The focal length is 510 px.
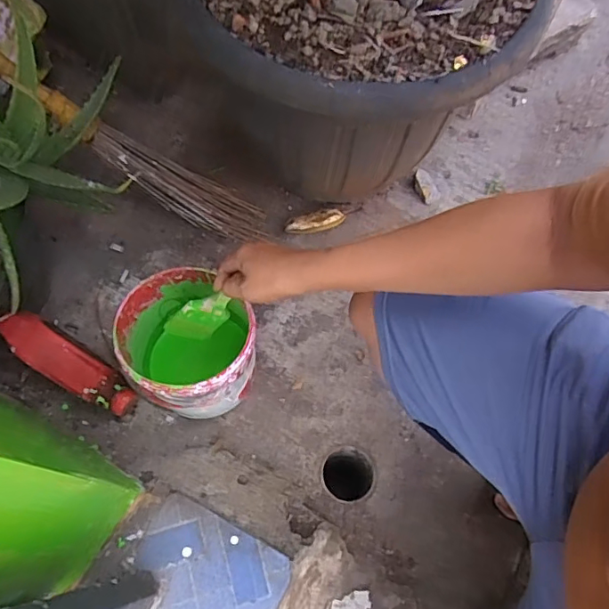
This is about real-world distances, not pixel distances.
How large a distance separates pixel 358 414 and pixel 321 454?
0.281 feet

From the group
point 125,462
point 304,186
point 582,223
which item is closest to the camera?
point 582,223

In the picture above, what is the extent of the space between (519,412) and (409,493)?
348mm

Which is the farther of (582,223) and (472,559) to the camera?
(472,559)

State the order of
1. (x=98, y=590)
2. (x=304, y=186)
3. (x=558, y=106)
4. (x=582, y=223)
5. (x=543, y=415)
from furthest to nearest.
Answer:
(x=558, y=106) → (x=304, y=186) → (x=98, y=590) → (x=543, y=415) → (x=582, y=223)

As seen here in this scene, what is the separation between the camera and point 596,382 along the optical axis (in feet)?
1.541

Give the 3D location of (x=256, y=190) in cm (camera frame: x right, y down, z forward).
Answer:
(-8.7, -20.8, 94.2)

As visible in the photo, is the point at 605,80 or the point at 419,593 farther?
the point at 605,80

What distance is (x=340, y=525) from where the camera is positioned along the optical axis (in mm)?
759

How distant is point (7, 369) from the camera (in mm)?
826

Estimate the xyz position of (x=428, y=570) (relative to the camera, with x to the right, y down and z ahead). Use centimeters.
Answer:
(17.3, 37.0, 71.7)

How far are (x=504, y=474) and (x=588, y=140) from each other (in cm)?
82.8

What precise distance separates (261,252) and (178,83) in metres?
0.666

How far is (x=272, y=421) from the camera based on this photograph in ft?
2.656

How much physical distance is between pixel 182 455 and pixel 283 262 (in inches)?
15.72

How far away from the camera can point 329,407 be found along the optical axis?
0.825 metres

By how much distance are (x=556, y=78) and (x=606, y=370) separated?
86.7 cm

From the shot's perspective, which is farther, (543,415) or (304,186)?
(304,186)

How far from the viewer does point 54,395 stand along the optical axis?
2.683 feet

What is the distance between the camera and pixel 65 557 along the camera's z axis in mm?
571

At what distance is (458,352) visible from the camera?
0.521 meters

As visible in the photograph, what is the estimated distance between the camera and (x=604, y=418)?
0.463 metres

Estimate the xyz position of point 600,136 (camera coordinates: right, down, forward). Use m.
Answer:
(0.595, -0.337, 1.035)
